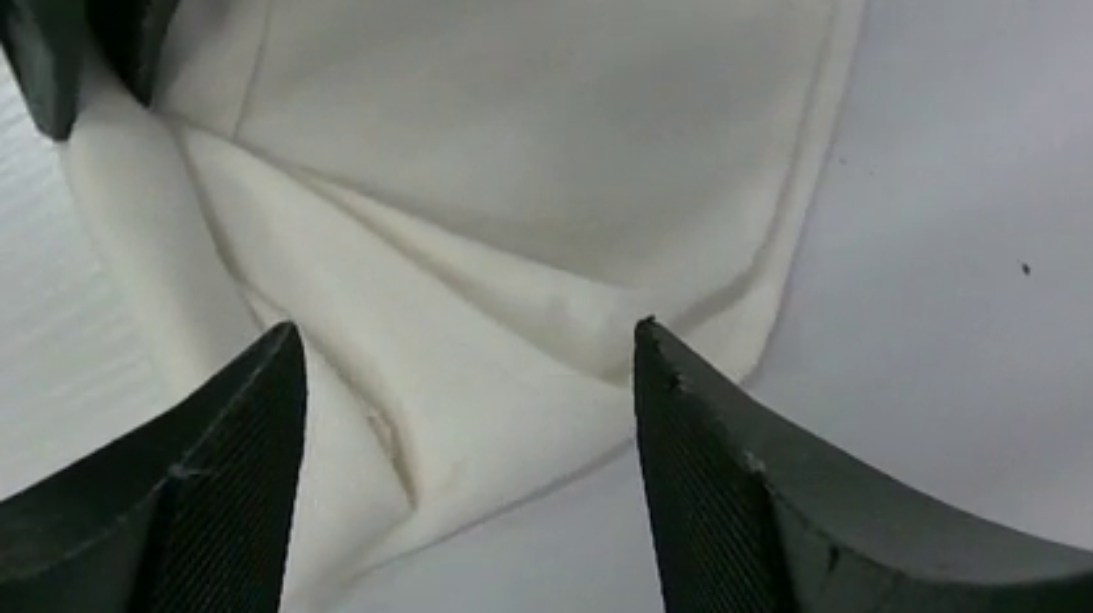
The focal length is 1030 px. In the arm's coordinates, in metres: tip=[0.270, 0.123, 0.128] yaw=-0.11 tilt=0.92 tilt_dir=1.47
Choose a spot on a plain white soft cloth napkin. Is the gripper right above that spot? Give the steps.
Plain white soft cloth napkin: pixel (496, 134)
Spot straight below the gripper: (475, 313)
Gap right in the image ≈ 0.006 m
Gap up in the image ≈ 0.047 m
Image right, in the arm's axes = (cos(yaw), sin(yaw)) = (cos(-0.11), sin(-0.11)) = (0.994, -0.110)
Image up, in the arm's axes = (-sin(yaw), cos(yaw)) = (0.110, 0.994)
Move = gap right · image right + gap up · image up = 0.006 · (0.994, -0.110) + 0.047 · (0.110, 0.994) = (0.011, 0.046) m
Target = tip + move = (0.270, 0.123) + (0.011, 0.046) = (0.281, 0.169) m
Length of the move = √(0.011² + 0.046²) = 0.047 m
Lined up (within 0.02 m)? 0.047 ≥ 0.02, so no
